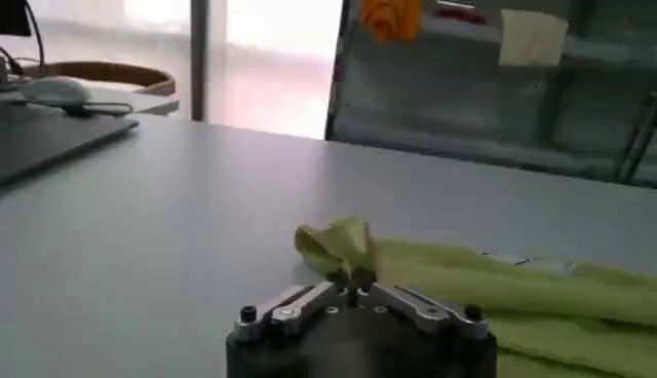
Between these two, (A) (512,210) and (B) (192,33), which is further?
(B) (192,33)

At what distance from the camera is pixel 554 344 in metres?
0.201

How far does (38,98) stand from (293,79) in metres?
1.178

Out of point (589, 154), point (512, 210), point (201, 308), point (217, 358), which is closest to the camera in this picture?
point (217, 358)

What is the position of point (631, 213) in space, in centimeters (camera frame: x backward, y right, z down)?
(-48.4, 43.6, 2.8)

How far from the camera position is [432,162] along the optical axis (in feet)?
1.917

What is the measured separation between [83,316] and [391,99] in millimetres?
1439

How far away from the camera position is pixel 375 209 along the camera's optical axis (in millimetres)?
363

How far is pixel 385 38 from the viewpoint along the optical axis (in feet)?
3.439

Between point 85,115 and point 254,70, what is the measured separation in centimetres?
127.7

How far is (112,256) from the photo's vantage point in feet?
0.740

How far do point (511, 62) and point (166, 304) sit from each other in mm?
1193

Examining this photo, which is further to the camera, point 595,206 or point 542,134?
point 542,134

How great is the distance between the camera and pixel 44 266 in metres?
0.207

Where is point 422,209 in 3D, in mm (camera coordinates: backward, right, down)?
(-382, 105, 18)

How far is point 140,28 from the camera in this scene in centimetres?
164.7

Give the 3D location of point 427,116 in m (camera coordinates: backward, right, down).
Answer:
(-1.498, 0.434, -0.340)

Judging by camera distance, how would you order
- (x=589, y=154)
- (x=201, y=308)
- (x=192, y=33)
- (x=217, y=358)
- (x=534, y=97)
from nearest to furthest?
(x=217, y=358), (x=201, y=308), (x=589, y=154), (x=534, y=97), (x=192, y=33)

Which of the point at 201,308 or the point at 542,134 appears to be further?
the point at 542,134

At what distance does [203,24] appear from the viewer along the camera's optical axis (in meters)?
1.609

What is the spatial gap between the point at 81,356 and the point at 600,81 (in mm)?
1582

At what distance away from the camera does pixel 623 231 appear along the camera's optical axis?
0.407 metres

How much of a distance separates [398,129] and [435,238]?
3.042 ft
